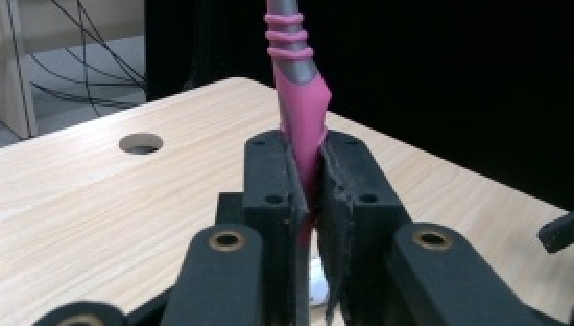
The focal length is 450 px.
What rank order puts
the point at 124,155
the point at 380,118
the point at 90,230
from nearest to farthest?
1. the point at 90,230
2. the point at 124,155
3. the point at 380,118

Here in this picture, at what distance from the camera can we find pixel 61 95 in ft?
6.383

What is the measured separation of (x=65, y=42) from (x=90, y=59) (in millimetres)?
387

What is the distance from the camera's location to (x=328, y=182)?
0.096 m

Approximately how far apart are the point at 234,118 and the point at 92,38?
1.333m

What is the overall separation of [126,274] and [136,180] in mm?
130

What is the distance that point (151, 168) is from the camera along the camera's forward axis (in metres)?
0.472

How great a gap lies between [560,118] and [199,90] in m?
0.613

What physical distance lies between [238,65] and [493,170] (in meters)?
0.729

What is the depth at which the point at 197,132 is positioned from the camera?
1.813 ft

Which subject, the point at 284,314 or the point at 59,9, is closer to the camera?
the point at 284,314

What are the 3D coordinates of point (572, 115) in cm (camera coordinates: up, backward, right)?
(8.0, -78.0, 48.1)

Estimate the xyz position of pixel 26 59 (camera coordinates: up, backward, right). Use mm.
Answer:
(367, -1543, -929)

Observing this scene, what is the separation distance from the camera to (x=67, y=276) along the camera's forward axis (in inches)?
13.21

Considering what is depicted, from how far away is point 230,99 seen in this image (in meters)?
0.651

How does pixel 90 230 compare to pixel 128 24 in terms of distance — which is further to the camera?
pixel 128 24

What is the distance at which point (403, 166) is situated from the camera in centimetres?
54.4

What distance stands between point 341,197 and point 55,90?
2185mm

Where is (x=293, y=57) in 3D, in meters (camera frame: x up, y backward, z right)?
(0.024, -0.103, 0.001)

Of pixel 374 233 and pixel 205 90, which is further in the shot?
pixel 205 90

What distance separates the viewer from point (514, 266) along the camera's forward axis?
16.31 inches

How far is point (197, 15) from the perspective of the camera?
1241 mm

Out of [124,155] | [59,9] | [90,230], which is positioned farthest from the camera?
[59,9]
